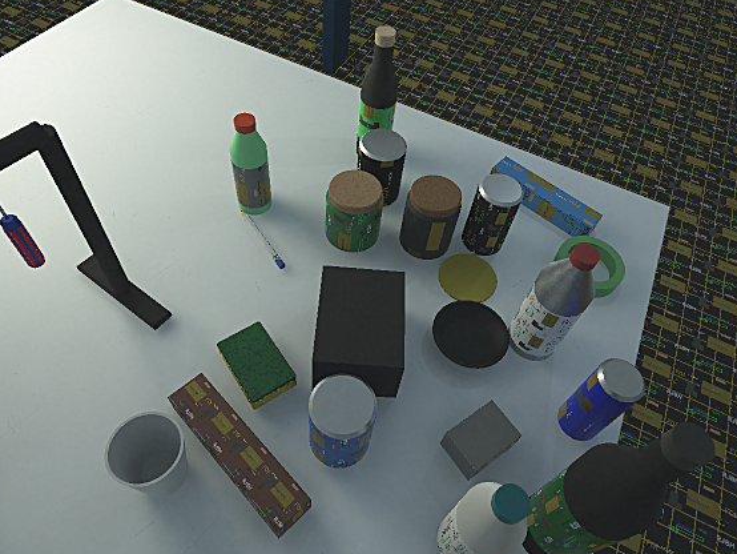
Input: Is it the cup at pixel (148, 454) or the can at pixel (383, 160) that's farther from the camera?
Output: the can
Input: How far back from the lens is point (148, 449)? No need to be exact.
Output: about 63 cm
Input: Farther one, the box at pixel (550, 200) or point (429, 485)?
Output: the box at pixel (550, 200)
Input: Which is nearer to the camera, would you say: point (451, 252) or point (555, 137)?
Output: point (451, 252)
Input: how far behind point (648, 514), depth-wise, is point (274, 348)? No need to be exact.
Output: about 26 cm
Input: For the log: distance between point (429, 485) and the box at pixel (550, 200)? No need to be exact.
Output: about 50 cm
